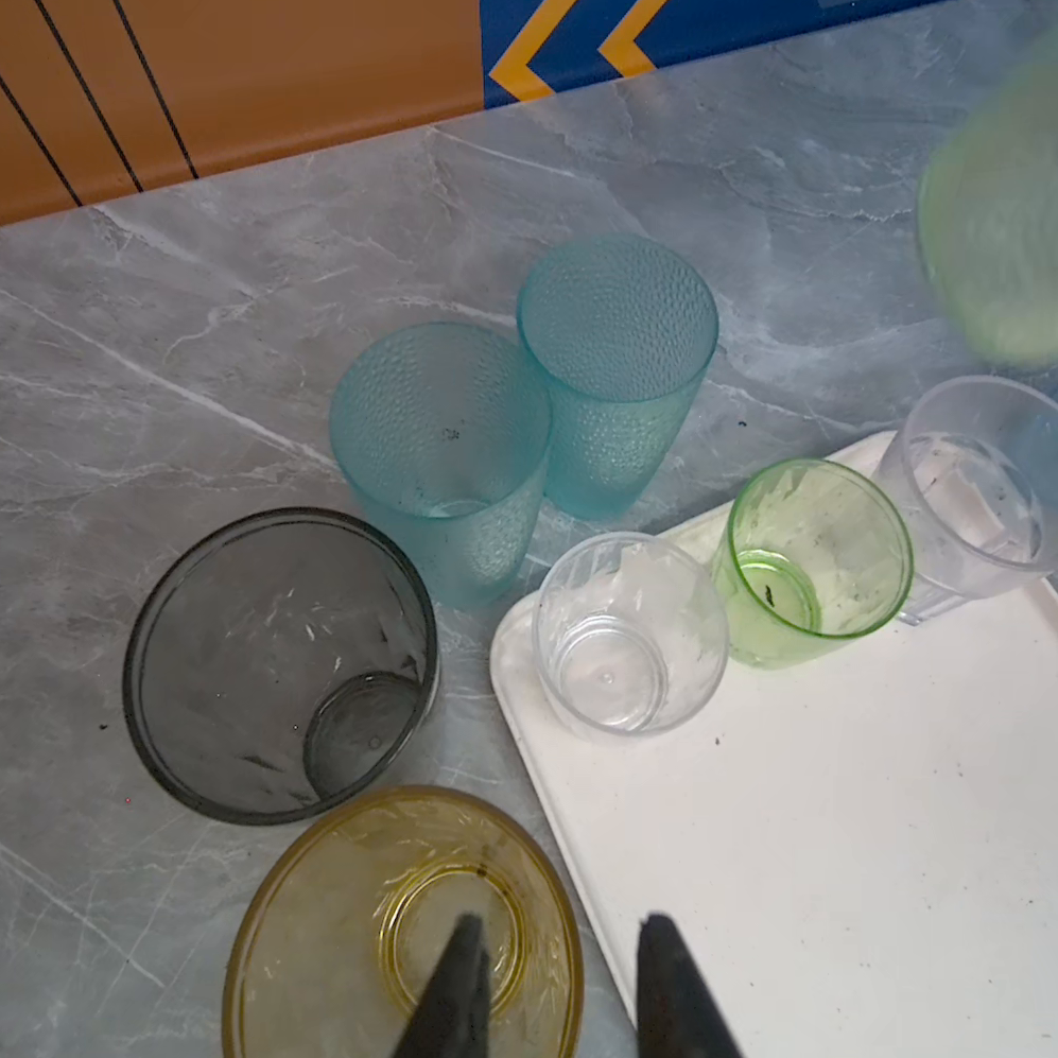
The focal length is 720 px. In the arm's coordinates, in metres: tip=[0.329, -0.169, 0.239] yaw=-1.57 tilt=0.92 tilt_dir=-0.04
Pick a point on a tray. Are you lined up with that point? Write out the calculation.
Tray: at (1033, 1003)
Going straight down, the gripper lands at: (538, 945)
Error right in the picture ~ 0.210 m
Error up in the picture ~ -0.026 m
Picture right, in the arm's axes = (cos(yaw), sin(yaw)) = (cos(-1.57), sin(-1.57)) = (0.001, -1.000)
Picture up, in the arm's axes = (-sin(yaw), cos(yaw)) = (1.000, 0.001)
Move = error right * picture right + error up * picture up = 0.210 * (0.001, -1.000) + (-0.026) * (1.000, 0.001) = (-0.026, -0.210) m
Goal = tip + move = (0.329, -0.169) + (-0.026, -0.210) = (0.303, -0.379) m
Distance to move = sqrt((-0.026)**2 + (-0.210)**2) = 0.212 m
Lined up (within 0.02 m)? 0.212 >= 0.02, so no
